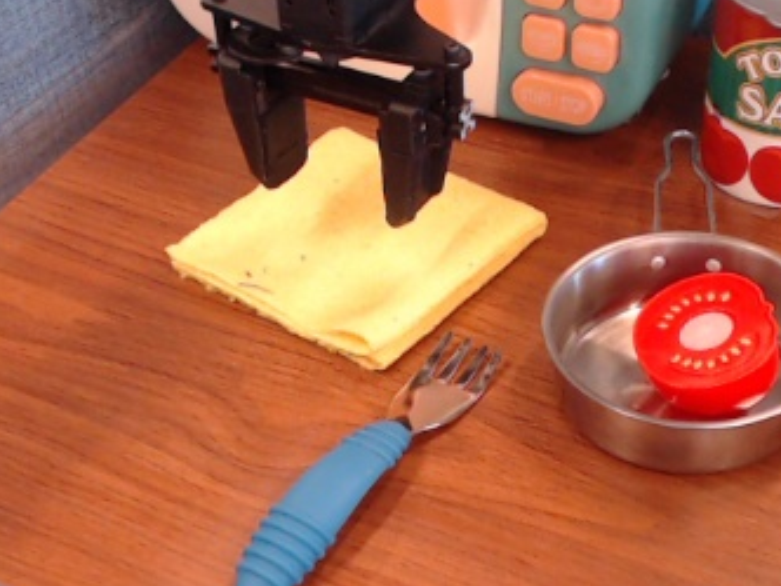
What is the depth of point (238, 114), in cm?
50.2
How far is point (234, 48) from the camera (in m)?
0.49
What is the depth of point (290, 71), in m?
0.49
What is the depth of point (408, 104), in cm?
46.3
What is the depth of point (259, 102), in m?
0.50
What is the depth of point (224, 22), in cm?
49.4
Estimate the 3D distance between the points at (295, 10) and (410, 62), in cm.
4.2
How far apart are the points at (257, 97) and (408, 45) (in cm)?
6.5
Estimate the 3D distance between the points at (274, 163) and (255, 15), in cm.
5.9
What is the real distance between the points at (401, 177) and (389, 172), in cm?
0.5
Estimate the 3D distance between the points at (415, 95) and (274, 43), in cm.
6.6
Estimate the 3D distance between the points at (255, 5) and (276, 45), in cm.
1.9
